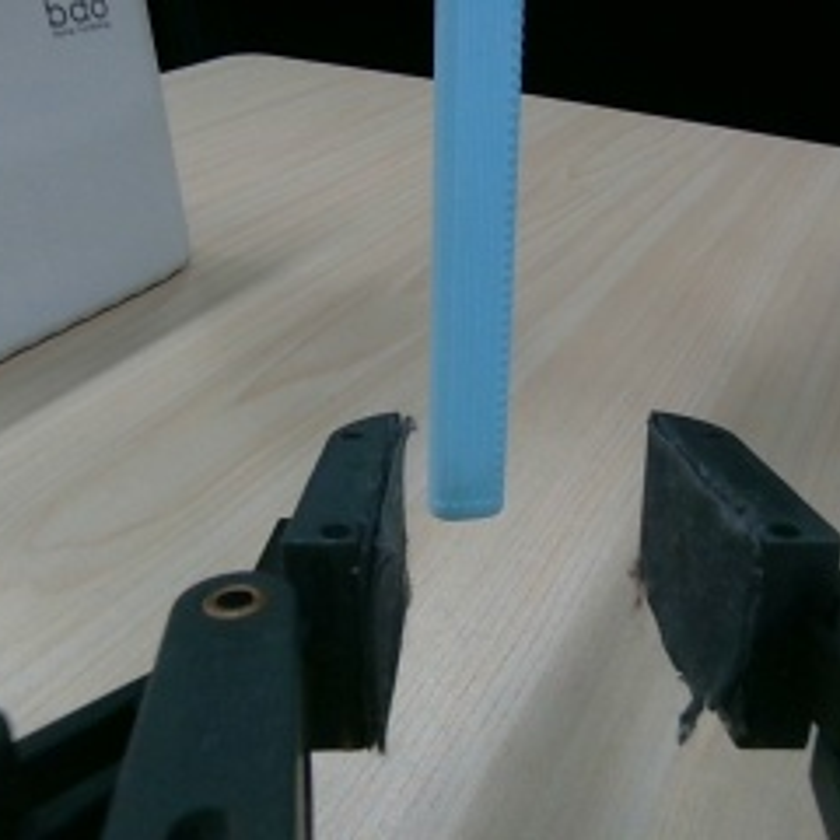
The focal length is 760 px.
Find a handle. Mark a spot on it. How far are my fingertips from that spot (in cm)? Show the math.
Where the fingertips would meet: pixel (530, 470), depth ≈ 11.4 cm
Handle: pixel (474, 264), depth ≈ 10.5 cm
Forward = object depth - fingertip depth = 10.5 - 11.4 = -0.9 cm
Right of the fingertips ≈ -0.8 cm
Down from the fingertips ≈ -2.9 cm
Distance = √(forward² + right² + down²) = √((-0.9)² + (-0.8)² + (-2.9)²) = 3.1 cm
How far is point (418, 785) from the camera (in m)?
0.14
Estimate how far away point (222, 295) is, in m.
0.28
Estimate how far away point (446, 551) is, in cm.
18.3
